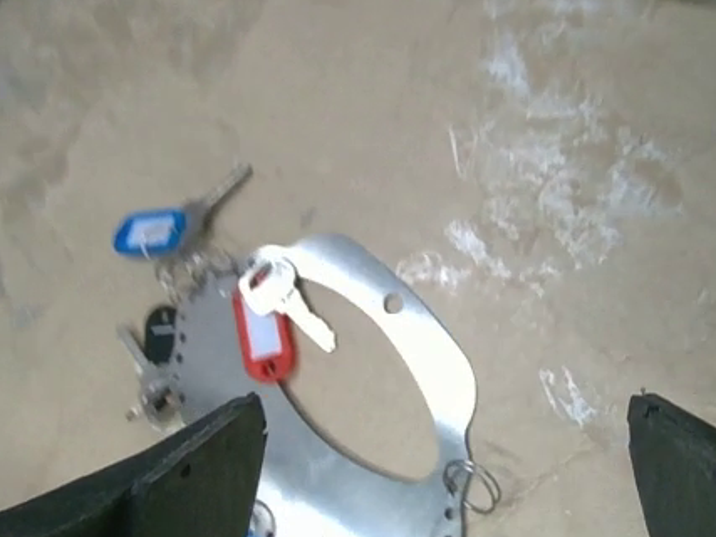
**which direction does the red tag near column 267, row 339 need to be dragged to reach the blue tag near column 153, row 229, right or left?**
Left.

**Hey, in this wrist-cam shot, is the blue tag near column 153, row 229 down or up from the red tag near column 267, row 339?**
Up.

